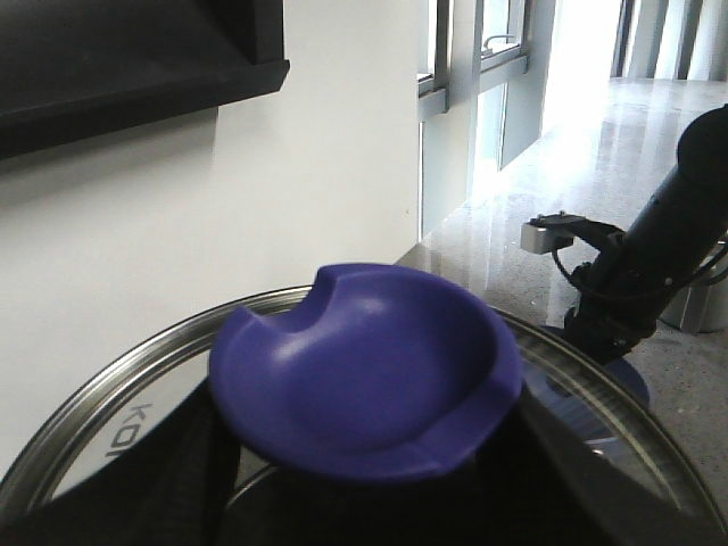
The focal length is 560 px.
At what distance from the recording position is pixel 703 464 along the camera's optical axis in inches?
18.84

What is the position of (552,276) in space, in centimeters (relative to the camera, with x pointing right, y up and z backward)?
(26.2, -3.7, -78.4)

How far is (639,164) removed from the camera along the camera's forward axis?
122.6 centimetres

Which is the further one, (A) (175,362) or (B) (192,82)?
(B) (192,82)

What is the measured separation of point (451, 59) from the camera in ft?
5.341

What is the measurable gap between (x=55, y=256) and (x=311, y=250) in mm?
299

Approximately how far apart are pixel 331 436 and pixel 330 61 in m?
0.539

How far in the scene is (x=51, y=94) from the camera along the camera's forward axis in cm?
28.8

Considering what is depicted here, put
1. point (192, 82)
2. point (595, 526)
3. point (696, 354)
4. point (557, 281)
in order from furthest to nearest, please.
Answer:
point (557, 281), point (696, 354), point (192, 82), point (595, 526)

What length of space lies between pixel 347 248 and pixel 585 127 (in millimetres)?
1094

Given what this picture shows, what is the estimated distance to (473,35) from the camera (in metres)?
1.576

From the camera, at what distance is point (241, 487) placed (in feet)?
0.440

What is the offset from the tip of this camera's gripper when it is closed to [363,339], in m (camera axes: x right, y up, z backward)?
(0.000, 0.013, -0.007)

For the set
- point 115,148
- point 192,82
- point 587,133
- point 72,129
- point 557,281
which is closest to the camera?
point 72,129

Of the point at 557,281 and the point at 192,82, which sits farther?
the point at 557,281

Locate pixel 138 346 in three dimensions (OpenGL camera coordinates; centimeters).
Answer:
(-7.2, -3.1, -18.0)

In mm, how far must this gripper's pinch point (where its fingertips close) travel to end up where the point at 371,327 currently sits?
19

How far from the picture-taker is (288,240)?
592 mm

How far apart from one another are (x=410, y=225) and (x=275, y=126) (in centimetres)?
36.7

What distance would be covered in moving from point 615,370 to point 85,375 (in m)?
0.433

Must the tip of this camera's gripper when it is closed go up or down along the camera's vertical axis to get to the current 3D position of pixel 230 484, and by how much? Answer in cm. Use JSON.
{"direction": "down", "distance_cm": 1.9}

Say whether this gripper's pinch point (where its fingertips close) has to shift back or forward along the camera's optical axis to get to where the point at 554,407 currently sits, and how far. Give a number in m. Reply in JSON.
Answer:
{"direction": "back", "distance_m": 0.020}

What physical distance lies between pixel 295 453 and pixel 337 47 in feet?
1.834

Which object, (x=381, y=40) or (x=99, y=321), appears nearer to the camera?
(x=99, y=321)

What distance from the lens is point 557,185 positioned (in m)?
1.113

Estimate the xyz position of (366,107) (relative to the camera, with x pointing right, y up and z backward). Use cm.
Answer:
(0.3, 17.1, -67.2)

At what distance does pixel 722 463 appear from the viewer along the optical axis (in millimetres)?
477
